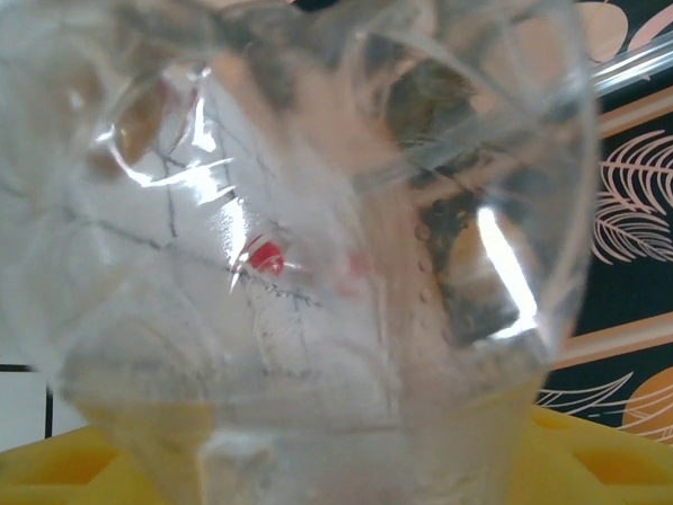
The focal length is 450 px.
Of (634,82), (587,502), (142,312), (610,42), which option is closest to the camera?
(587,502)

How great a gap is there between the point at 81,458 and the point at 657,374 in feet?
2.620

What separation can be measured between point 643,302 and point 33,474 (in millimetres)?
817

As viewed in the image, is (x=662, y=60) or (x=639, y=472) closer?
(x=639, y=472)

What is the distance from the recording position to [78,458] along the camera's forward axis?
7.1 cm

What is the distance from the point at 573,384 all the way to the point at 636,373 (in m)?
0.090

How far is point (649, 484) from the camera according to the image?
0.204 ft

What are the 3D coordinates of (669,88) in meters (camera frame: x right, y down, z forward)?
(0.547, -0.270, 0.726)

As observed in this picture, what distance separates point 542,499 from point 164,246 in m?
0.151

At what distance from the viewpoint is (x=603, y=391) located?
0.683m

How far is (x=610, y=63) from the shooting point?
68.4 cm

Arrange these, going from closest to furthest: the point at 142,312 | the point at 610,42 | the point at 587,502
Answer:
the point at 587,502 < the point at 142,312 < the point at 610,42

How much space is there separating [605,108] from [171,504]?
2.874 ft

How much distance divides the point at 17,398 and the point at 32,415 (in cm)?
1.2

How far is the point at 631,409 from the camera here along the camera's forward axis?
66.0 cm

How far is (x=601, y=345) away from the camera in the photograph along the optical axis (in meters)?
0.699

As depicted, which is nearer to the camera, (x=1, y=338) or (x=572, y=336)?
(x=1, y=338)

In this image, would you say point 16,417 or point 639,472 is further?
point 16,417

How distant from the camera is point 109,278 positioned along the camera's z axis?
172 mm

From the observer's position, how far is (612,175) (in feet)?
2.469

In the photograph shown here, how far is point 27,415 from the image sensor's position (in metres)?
0.233

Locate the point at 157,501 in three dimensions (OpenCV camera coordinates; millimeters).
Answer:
(-29, 40, 71)

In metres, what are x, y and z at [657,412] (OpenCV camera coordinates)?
(0.474, 0.235, 0.644)
